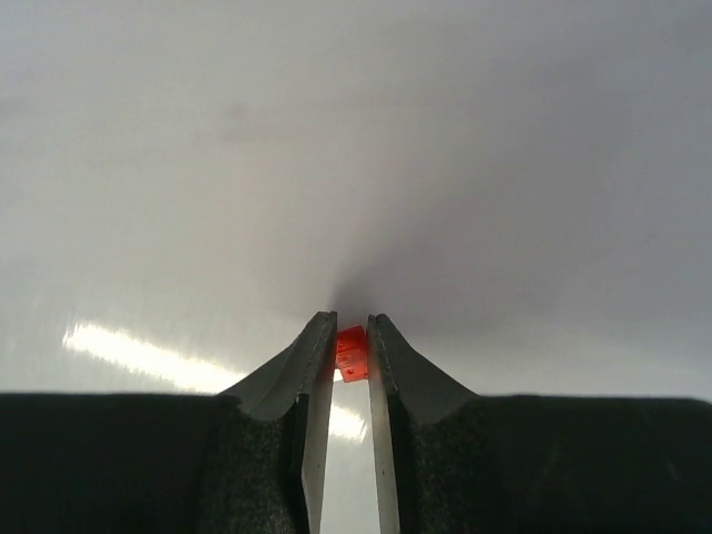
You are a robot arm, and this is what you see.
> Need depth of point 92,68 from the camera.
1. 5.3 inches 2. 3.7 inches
1
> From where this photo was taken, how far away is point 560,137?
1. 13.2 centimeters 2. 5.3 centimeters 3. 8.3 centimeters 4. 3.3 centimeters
1
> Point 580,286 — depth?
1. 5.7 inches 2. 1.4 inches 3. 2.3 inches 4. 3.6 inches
1
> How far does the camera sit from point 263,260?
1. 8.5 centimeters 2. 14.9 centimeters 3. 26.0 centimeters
2
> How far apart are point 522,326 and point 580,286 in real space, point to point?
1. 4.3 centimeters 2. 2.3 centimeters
2
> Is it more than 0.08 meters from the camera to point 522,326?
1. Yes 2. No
1
